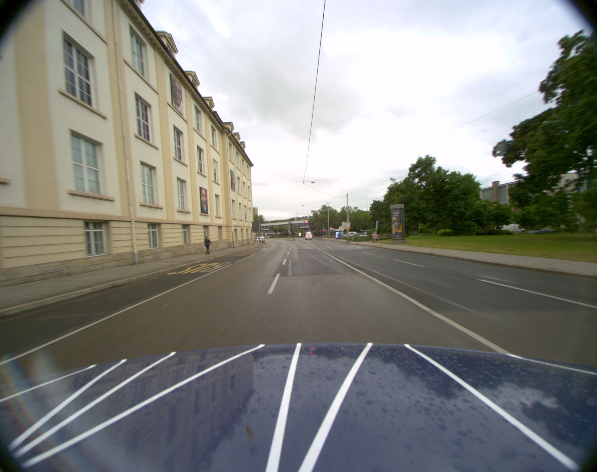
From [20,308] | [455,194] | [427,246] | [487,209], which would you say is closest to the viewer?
[20,308]

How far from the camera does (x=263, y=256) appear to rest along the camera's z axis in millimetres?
17673

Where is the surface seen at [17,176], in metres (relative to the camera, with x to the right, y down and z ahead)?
(-11.04, -2.42, 8.19)

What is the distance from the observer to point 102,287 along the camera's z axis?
7.75 meters

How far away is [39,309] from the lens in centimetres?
569

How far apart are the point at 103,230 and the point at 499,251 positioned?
23.2 meters

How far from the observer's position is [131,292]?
24.4 ft

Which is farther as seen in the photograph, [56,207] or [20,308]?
[56,207]

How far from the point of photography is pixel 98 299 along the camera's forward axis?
22.0 ft

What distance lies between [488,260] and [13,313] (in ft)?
57.6

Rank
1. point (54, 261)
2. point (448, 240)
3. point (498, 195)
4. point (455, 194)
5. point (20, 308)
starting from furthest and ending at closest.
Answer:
point (498, 195), point (455, 194), point (448, 240), point (54, 261), point (20, 308)

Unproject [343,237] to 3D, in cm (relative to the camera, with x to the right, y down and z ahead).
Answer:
(1143, -20, 5426)

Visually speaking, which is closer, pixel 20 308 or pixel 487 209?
pixel 20 308

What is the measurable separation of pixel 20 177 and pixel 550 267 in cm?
2111

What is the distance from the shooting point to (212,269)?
11.9 meters

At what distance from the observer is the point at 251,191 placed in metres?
47.6

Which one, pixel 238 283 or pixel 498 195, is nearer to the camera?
pixel 238 283

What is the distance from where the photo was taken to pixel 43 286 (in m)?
8.12

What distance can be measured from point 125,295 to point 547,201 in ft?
81.9

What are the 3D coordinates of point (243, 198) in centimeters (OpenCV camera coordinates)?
(-1075, -764, 4011)

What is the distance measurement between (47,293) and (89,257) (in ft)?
16.6

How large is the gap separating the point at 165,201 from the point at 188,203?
12.3ft

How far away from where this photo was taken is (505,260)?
33.6 ft
